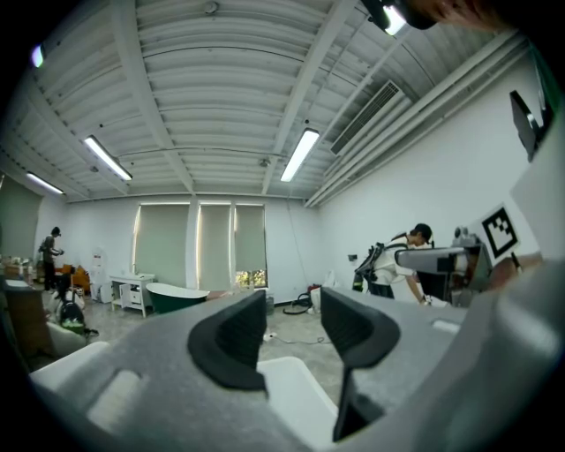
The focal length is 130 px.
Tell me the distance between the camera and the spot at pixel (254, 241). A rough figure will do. approx. 3.1 m
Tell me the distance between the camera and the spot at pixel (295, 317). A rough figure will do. approx. 2.2 m
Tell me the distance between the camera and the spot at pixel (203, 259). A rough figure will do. approx. 2.6 m
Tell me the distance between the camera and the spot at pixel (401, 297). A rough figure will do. approx. 1.4 m
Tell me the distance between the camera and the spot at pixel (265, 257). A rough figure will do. approx. 3.1 m
